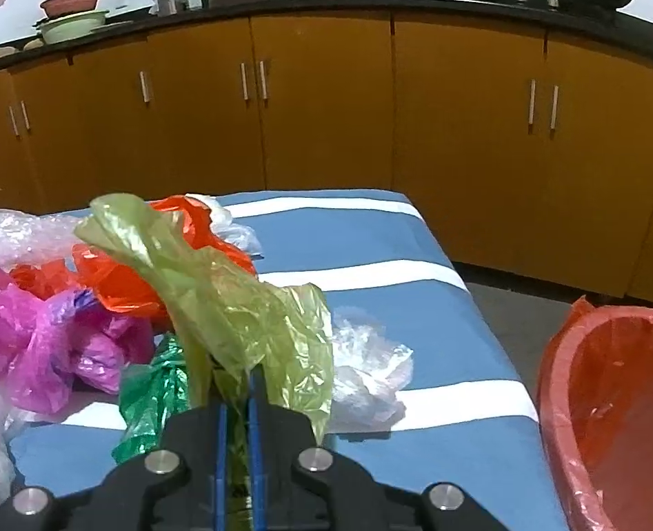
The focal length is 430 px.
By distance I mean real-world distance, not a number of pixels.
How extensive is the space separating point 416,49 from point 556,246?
630mm

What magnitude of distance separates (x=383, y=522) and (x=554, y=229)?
3.806ft

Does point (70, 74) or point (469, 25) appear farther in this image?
point (70, 74)

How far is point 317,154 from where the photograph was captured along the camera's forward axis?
1160 mm

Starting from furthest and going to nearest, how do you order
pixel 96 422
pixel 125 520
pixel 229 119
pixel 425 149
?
pixel 229 119, pixel 425 149, pixel 96 422, pixel 125 520

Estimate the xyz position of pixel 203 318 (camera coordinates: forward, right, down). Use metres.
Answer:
(0.103, -0.031, 0.013)

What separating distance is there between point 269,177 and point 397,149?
39.6cm

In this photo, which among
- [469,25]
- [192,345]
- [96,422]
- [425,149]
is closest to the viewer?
[192,345]

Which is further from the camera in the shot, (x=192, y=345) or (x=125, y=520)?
(x=192, y=345)

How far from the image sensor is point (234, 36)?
103.6cm

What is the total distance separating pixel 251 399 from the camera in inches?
3.91

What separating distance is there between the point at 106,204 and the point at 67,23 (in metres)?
2.000

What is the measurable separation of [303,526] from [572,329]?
303 mm

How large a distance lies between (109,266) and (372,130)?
0.974 m

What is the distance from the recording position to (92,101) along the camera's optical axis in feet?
4.241

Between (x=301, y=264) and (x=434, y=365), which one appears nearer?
(x=434, y=365)

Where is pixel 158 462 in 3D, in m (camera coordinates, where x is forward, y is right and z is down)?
(0.071, -0.031, 0.039)

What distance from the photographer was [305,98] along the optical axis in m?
1.080

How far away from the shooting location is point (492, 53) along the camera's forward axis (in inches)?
34.23

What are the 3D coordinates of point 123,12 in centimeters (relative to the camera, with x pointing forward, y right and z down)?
(164.3, -93.0, -127.7)

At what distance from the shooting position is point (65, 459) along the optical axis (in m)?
0.188

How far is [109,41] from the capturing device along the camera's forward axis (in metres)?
1.147

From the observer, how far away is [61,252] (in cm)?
22.6
